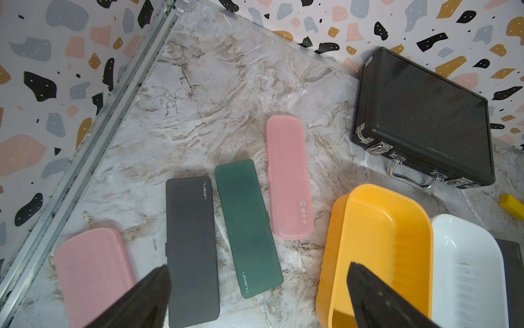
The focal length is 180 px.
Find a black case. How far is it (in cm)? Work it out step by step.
Position in the image: (423, 120)
Endpoints: (411, 168), (446, 79)
Apparent span = sqrt((446 - 411)**2 + (168 - 79)**2) = 96 px
Real span ~ 20.5 cm
Distance = focal length * real span / apparent span = 180 * 20.5 / 96 = 38.4 cm
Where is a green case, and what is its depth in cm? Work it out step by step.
Position in the image: (246, 216)
Endpoints: (227, 233), (269, 223)
Apparent span = sqrt((269 - 227)**2 + (233 - 223)**2) = 43 px
Real span ~ 6.9 cm
Distance = focal length * real span / apparent span = 180 * 6.9 / 43 = 28.9 cm
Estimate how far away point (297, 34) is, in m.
0.432
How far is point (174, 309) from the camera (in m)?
0.249
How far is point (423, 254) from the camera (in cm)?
30.6
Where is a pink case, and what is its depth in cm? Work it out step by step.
Position in the image: (290, 193)
Endpoints: (282, 115), (293, 239)
Apparent span = sqrt((293 - 282)**2 + (239 - 115)**2) = 124 px
Real span ~ 21.6 cm
Distance = focal length * real span / apparent span = 180 * 21.6 / 124 = 31.4 cm
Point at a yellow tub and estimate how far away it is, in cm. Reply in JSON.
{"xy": [381, 230], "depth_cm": 36.2}
